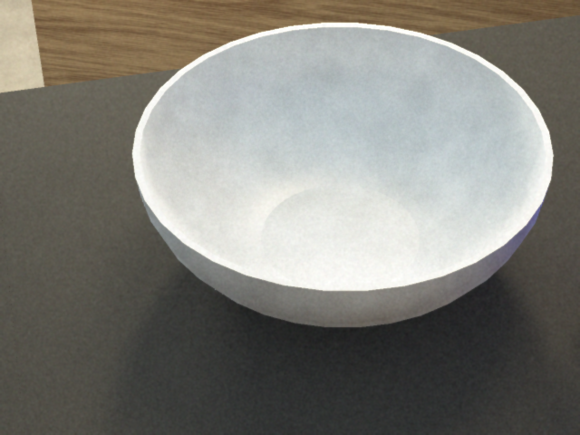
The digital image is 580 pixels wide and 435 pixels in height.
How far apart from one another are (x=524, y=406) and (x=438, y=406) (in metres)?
0.04

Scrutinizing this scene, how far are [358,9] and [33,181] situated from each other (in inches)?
25.89

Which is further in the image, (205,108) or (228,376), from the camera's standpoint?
(205,108)

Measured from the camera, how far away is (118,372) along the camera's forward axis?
23.93 inches

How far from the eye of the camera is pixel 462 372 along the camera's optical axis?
1.987ft

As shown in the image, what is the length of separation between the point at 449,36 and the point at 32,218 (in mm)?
251

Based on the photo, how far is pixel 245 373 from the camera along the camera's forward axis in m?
0.61

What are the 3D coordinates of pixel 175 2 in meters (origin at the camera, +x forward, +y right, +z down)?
(1.343, -0.106, -0.198)

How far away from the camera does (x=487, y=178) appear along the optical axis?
664 millimetres

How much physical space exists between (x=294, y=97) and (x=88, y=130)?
107 mm

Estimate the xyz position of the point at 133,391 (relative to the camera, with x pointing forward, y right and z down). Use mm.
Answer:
(600, -64, 72)

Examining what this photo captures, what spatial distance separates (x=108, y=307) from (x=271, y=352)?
3.01 inches

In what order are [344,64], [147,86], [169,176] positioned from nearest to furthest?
[169,176], [344,64], [147,86]

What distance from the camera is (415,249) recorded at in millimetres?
655

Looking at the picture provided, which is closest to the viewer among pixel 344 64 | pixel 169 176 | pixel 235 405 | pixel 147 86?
pixel 235 405

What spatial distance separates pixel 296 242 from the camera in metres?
0.66

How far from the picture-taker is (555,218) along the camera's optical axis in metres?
0.68

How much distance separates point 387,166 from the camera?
693mm

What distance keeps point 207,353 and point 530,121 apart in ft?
0.57

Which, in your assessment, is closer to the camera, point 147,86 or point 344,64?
point 344,64

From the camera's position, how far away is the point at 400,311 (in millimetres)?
575

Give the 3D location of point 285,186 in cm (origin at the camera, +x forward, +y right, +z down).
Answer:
(68.6, -0.2, -1.5)
